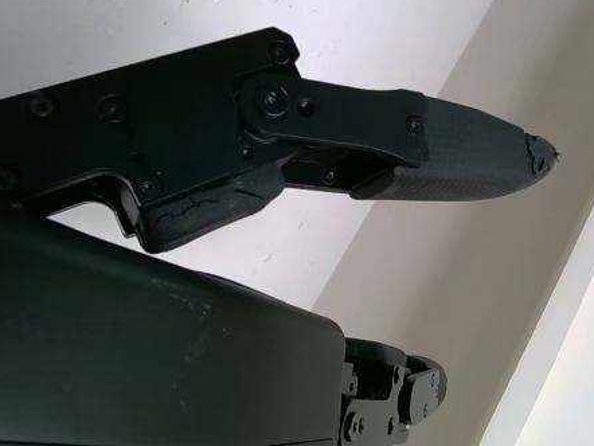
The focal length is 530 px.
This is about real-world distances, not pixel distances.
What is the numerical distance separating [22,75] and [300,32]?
207 mm

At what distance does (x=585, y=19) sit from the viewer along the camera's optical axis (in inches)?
39.92

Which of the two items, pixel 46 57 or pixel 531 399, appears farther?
pixel 531 399

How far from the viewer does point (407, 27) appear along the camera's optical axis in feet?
1.757

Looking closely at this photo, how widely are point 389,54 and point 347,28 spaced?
118 mm

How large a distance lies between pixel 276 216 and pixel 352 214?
248 mm

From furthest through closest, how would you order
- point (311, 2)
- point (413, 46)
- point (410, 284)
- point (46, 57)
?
point (410, 284) → point (413, 46) → point (311, 2) → point (46, 57)

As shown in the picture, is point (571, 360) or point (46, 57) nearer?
point (46, 57)

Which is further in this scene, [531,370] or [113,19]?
[531,370]

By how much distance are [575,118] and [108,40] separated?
98.9cm

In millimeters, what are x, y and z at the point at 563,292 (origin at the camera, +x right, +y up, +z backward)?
(380, -98, -746)

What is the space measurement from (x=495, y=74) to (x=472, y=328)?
483mm

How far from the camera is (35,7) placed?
0.643ft

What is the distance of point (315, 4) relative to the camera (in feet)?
1.185

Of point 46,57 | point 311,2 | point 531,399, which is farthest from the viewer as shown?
point 531,399

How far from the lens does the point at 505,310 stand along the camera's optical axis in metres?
0.843

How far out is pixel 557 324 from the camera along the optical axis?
737 mm

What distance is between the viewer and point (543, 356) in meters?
0.726

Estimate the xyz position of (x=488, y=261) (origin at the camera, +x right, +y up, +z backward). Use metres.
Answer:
(0.318, -0.063, -0.873)

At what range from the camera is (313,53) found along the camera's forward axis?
0.394 meters

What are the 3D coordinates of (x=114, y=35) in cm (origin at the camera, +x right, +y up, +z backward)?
(-8.2, 8.4, -23.3)

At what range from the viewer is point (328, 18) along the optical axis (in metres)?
0.388

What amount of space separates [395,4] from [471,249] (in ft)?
1.656
